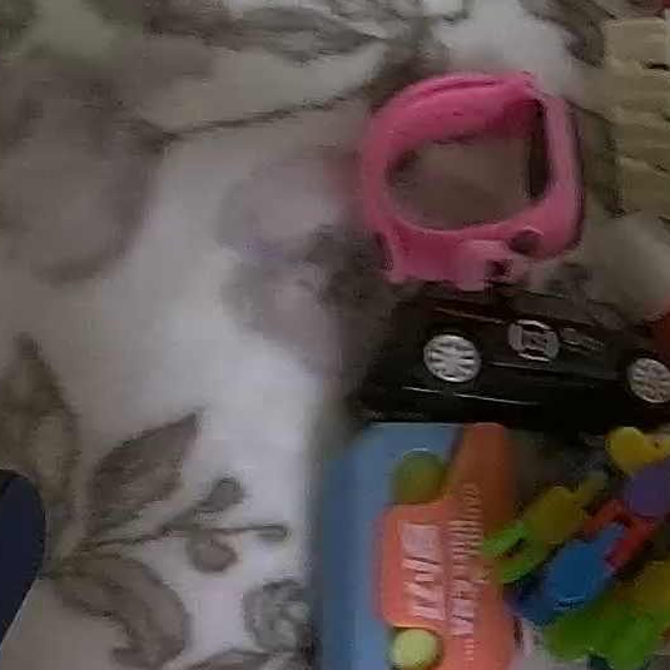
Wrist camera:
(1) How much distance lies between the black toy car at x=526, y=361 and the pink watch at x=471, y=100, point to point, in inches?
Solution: 2.7 in
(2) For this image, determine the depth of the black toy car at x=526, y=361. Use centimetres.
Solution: 15.2 cm
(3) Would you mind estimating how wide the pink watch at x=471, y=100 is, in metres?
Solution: 0.048 m
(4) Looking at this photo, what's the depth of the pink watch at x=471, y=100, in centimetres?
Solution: 18.6 cm
